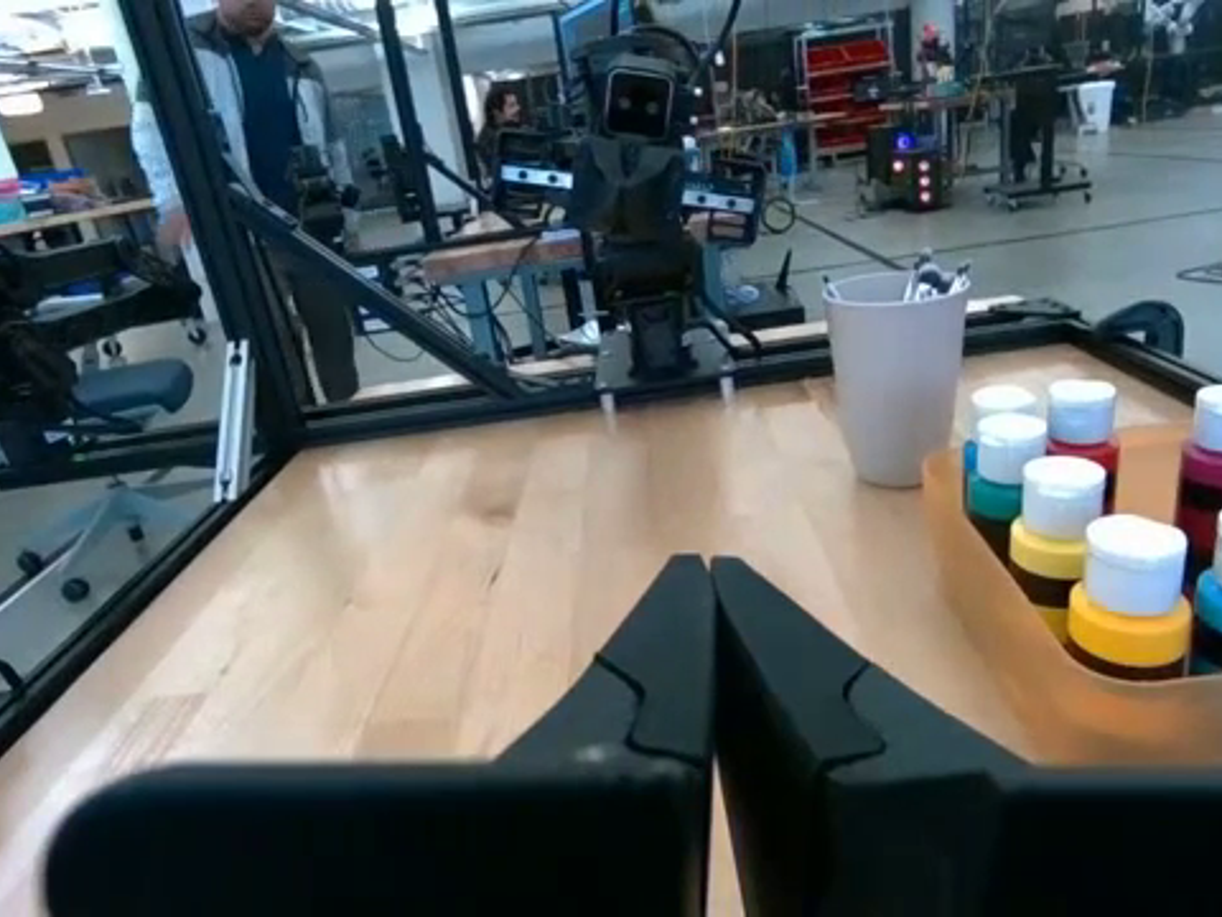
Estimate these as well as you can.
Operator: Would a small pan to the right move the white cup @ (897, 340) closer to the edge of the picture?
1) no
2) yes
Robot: 1
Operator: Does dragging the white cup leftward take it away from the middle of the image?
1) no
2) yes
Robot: 1
